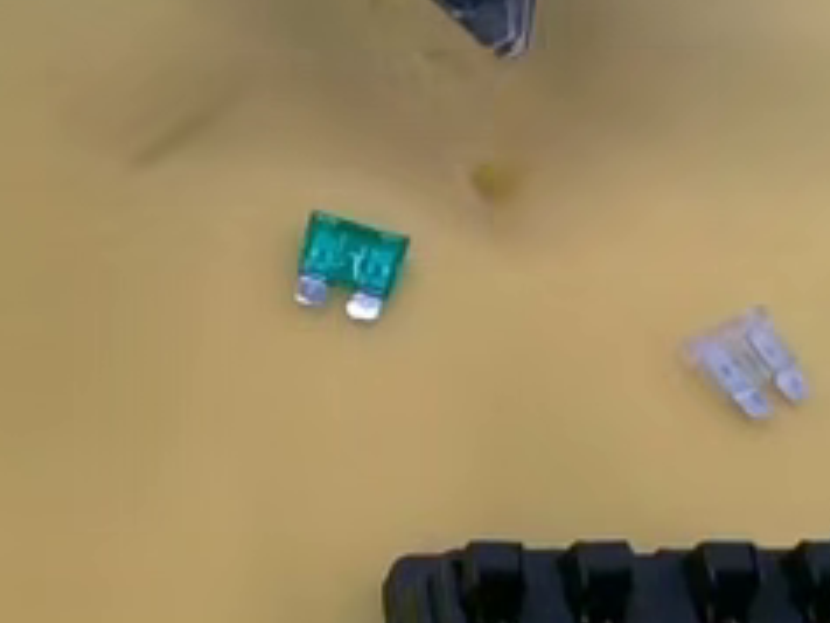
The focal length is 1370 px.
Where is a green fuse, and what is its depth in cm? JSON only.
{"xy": [351, 257], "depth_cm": 24.9}
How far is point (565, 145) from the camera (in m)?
0.276
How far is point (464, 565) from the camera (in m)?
0.193
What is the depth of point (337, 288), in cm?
24.8
